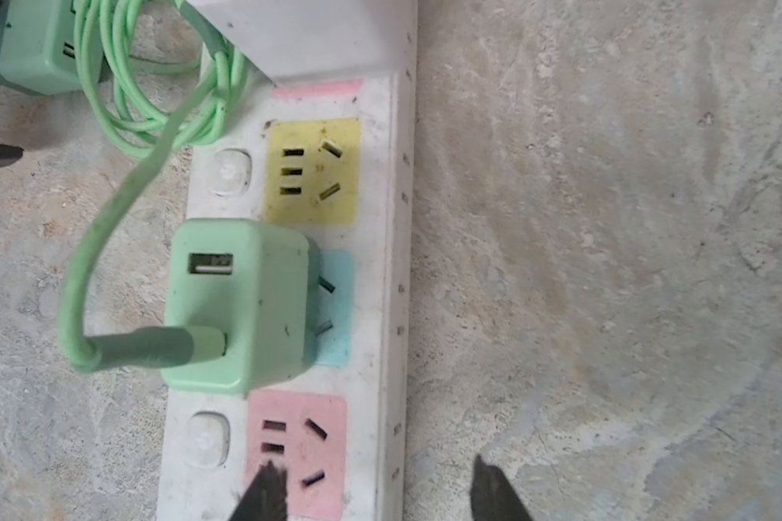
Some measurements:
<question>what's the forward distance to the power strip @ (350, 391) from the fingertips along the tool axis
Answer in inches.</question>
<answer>2.3</answer>
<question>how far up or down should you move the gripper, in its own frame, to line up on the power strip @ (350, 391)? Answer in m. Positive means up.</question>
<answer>-0.038</answer>
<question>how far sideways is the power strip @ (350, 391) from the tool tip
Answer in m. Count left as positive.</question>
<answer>0.011</answer>
